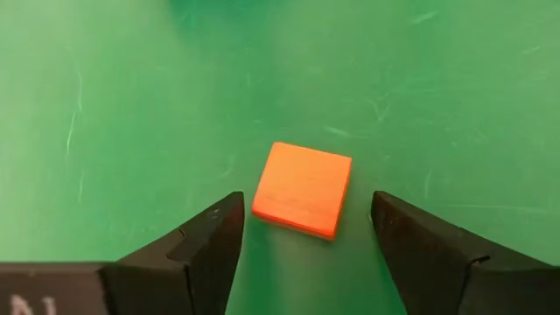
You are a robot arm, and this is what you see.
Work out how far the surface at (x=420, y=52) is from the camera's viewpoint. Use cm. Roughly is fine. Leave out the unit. 14
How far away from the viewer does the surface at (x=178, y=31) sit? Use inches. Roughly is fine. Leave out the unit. 7
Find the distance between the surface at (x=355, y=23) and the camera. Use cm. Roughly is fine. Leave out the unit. 15
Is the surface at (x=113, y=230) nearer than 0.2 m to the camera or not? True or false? true
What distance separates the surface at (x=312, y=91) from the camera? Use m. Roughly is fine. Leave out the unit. 0.14
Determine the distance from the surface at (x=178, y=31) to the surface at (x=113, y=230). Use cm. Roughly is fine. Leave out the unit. 12
